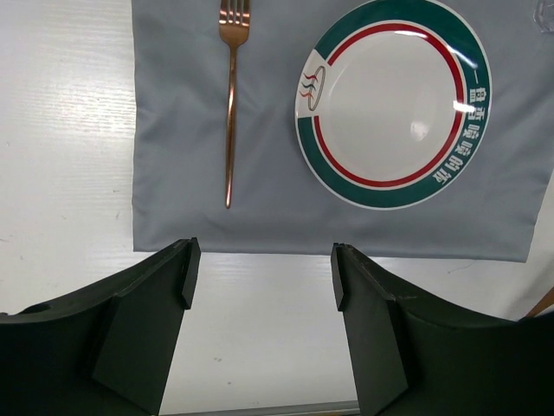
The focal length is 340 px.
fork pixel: (x=231, y=104)
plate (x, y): (x=392, y=100)
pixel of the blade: No blade visible.
